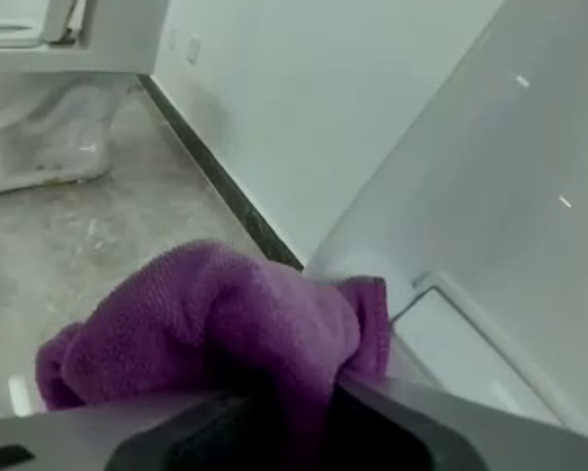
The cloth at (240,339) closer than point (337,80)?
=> Yes
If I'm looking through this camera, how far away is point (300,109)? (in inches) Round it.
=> Around 27 in.
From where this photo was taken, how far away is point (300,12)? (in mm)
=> 621 mm.
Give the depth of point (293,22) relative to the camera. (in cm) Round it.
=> The depth is 65 cm.
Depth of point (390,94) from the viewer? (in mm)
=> 509 mm, roughly.
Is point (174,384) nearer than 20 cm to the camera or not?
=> Yes
